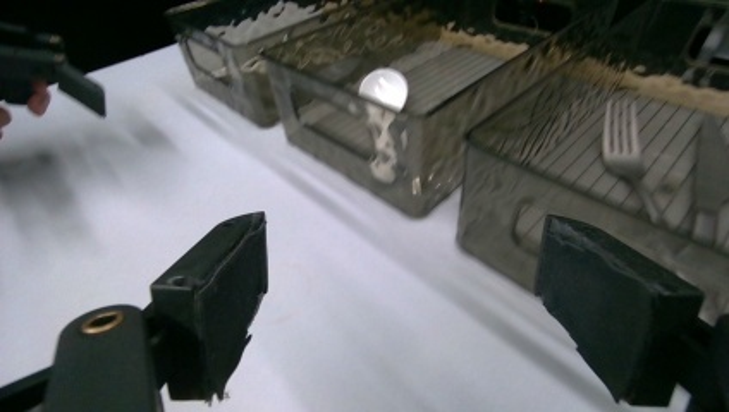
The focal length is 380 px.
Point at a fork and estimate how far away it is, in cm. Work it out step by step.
Pixel: (623, 136)
Opposite edges: (607, 167), (642, 159)
Size in pixels = sqrt((642 - 607)^2 + (167 - 159)^2) = 36 px
Actual size: about 2.5 cm
Depth = focal length * actual size / size in pixels = 380 * 2.5 / 36 = 26.4 cm
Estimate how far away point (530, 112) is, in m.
0.215
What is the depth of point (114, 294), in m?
0.224
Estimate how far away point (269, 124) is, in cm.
33.9
